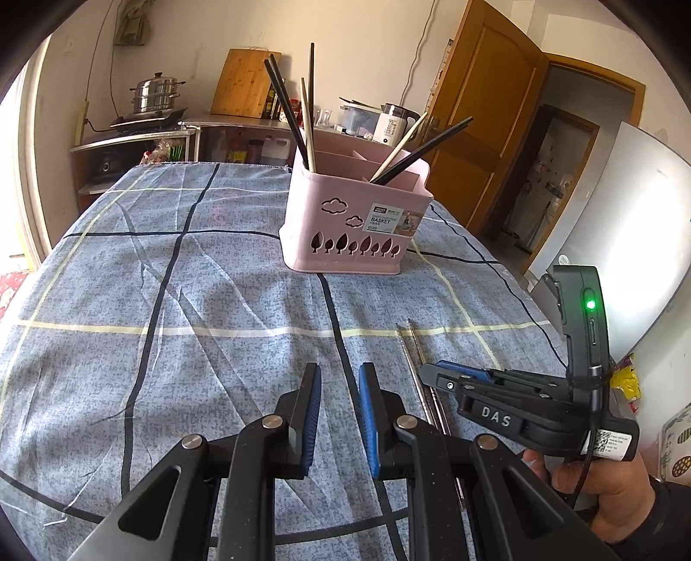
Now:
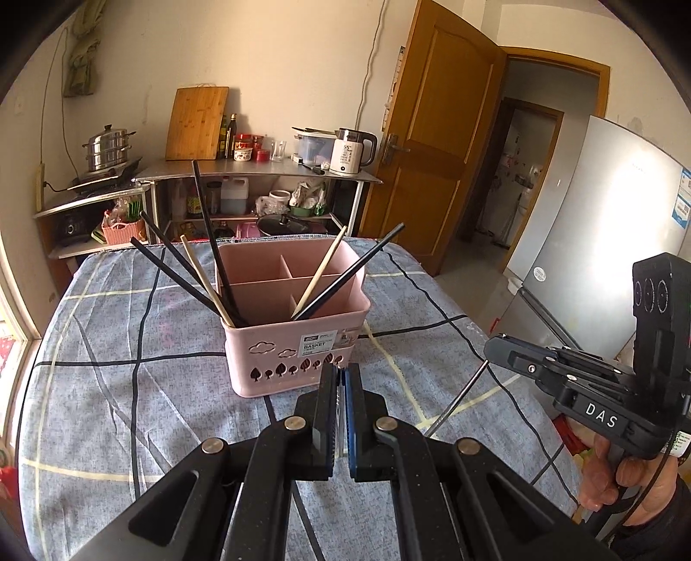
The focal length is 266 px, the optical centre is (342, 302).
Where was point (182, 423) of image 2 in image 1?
[226, 279]
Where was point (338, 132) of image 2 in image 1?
[384, 107]
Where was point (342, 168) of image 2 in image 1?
[385, 141]
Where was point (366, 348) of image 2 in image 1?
[415, 258]
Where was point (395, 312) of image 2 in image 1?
[439, 242]
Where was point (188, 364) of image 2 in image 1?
[240, 237]
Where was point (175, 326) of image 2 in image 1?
[229, 210]
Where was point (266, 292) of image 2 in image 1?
[343, 165]
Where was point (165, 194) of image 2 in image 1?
[205, 146]
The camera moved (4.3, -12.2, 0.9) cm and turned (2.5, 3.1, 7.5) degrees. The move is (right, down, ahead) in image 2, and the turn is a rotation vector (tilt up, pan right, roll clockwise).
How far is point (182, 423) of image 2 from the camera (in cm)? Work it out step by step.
Match in image 1: (226, 279)
Lens distortion: too large to triangulate
Depth by eye: about 22.1 cm
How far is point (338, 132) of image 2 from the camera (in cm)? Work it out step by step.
Match in image 1: (384, 107)
Lens distortion: too large to triangulate
Depth by eye: about 109.6 cm
